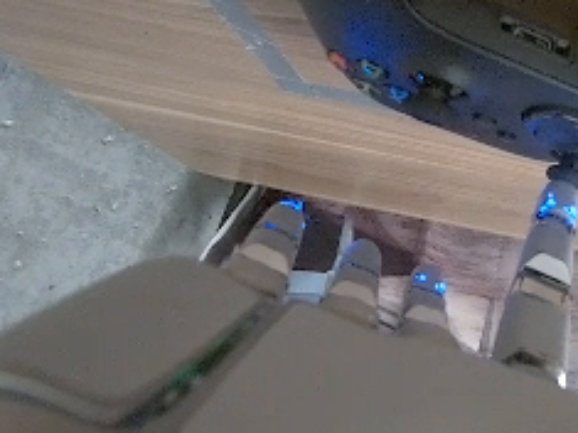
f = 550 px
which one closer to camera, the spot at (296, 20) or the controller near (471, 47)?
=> The controller near (471, 47) is closest.
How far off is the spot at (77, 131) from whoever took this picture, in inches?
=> It's about 21.7 inches away.
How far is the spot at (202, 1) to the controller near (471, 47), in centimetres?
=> 16.9 centimetres
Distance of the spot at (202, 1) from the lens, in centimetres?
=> The spot at (202, 1) sits about 27.7 centimetres away.
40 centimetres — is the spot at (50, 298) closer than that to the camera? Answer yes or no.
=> no
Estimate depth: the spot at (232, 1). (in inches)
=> Estimated at 10.5 inches.
